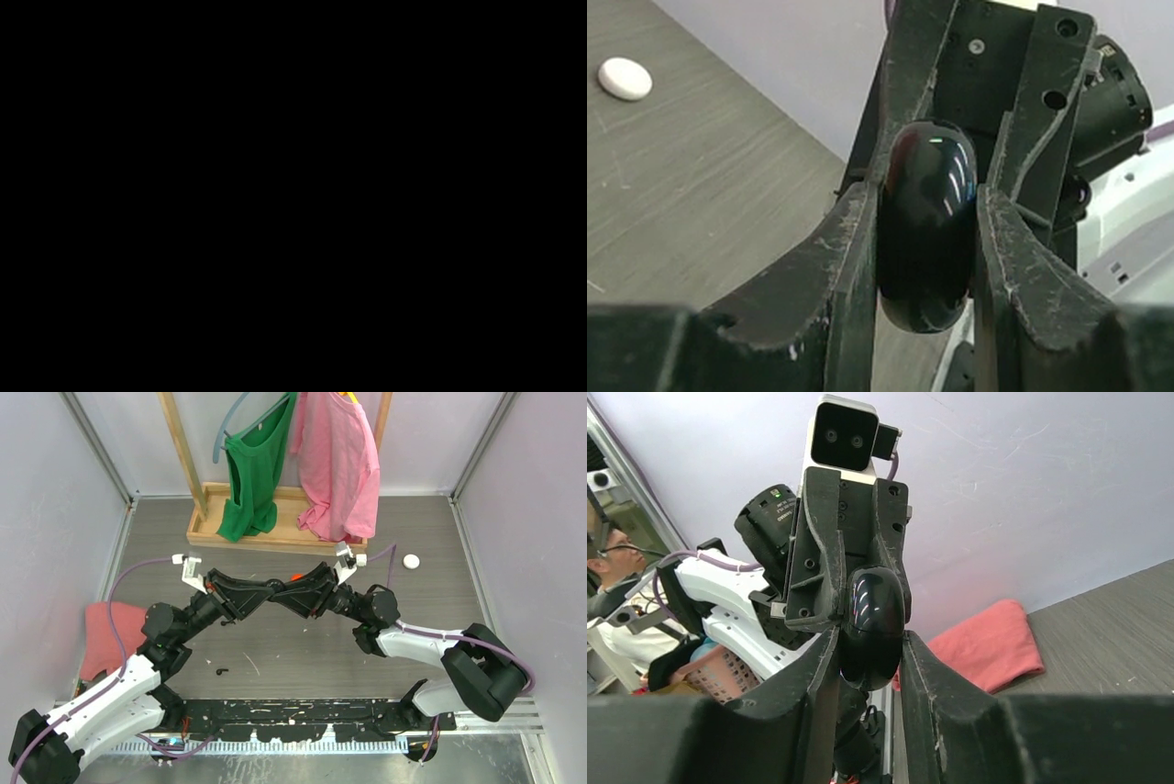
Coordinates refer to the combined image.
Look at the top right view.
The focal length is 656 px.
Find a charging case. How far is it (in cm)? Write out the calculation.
Position in the image: (926, 223)
Edges: (920, 332), (930, 123)
Span in pixels = √((930 - 920)² + (332 - 123)²) = 209 px
Actual span ≈ 4.5 cm
Depth = focal length × actual span / span in pixels = 656 × 4.5 / 209 = 14.1 cm
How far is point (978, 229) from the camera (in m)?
0.119
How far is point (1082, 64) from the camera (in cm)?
22.6
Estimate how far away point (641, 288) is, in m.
0.481
